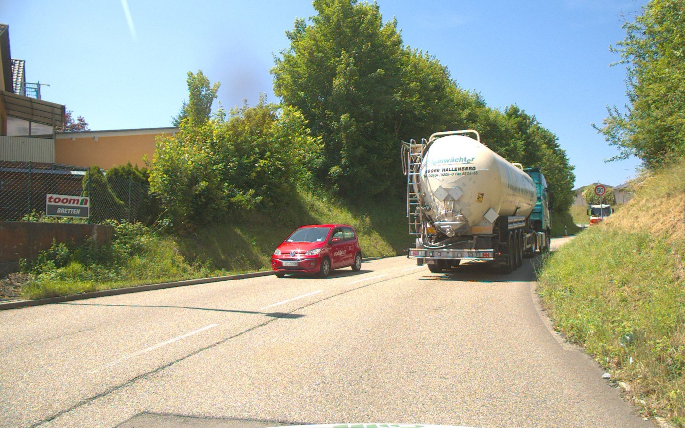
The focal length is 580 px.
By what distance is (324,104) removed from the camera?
113 ft

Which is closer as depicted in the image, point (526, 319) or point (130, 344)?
point (130, 344)

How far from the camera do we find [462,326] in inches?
348

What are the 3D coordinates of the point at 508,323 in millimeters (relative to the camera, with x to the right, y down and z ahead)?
(2498, 1681, 8995)

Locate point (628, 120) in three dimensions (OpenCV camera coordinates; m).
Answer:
(7.87, -2.40, 16.15)

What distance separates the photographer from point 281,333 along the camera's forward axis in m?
8.54

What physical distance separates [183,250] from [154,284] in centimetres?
336

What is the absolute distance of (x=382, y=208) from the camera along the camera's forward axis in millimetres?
35075

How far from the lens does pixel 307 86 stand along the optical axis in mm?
32255

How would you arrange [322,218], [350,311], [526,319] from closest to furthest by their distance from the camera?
[526,319] → [350,311] → [322,218]

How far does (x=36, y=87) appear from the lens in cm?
3064

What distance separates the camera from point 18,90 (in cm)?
3011

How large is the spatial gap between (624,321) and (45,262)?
11.7 metres

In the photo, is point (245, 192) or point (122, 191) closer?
point (122, 191)

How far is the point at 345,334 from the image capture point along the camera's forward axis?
27.2 feet

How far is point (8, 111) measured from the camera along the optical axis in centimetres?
2438

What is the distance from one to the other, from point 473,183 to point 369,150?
18.9m

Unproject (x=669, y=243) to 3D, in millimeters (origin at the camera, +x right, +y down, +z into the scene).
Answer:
(4617, 458, 8281)

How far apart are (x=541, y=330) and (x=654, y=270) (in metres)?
1.70

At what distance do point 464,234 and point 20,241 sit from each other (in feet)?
35.1

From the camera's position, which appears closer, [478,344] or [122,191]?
[478,344]

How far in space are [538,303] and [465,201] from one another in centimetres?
427

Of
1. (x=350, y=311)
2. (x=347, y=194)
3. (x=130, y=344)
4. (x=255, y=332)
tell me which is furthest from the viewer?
(x=347, y=194)
